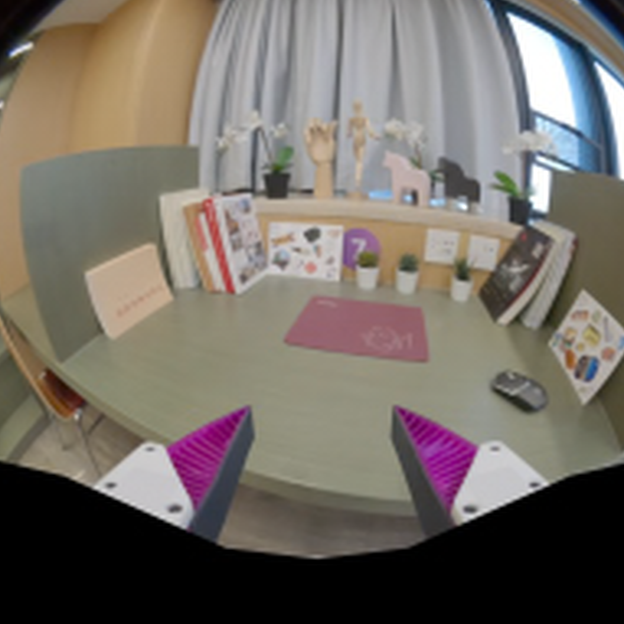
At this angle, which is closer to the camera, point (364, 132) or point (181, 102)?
point (364, 132)

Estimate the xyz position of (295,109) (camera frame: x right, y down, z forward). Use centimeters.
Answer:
(-7.0, -81.1, 93.7)

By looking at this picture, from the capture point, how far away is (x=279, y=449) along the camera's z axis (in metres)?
0.313

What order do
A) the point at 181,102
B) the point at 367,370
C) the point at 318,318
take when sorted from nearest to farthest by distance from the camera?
the point at 367,370
the point at 318,318
the point at 181,102

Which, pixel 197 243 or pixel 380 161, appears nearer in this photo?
pixel 197 243

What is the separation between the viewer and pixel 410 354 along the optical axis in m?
0.475

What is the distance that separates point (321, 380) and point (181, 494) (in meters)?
0.362

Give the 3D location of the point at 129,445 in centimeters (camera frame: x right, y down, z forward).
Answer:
(-81.8, 60.8, 97.0)

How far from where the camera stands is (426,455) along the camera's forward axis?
0.102 metres

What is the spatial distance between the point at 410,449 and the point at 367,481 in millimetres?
202

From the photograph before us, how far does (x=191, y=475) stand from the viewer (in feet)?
0.287

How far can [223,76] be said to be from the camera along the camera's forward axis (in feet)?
2.790

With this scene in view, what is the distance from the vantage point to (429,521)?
0.074m

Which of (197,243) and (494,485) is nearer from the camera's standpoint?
(494,485)

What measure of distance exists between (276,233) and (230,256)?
0.181 metres

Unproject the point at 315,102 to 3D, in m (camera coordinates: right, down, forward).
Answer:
(0.008, -0.755, 0.833)

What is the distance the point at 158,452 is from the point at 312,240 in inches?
28.51

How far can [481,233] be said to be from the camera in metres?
0.637

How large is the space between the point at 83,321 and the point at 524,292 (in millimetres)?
968

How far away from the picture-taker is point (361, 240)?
29.10 inches

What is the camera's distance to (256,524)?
0.815 m

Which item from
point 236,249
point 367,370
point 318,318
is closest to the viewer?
point 367,370

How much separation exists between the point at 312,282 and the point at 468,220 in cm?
45.7
